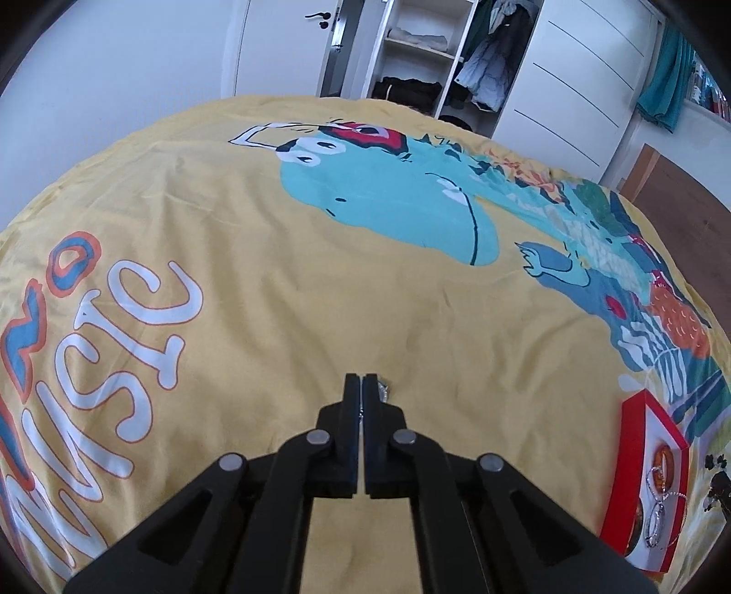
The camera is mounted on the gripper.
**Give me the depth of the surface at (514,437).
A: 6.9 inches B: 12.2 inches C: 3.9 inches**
A: 6.9 inches

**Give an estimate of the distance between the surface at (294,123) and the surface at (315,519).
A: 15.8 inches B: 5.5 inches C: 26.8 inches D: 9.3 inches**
C: 26.8 inches

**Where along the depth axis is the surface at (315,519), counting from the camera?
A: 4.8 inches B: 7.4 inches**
A: 4.8 inches

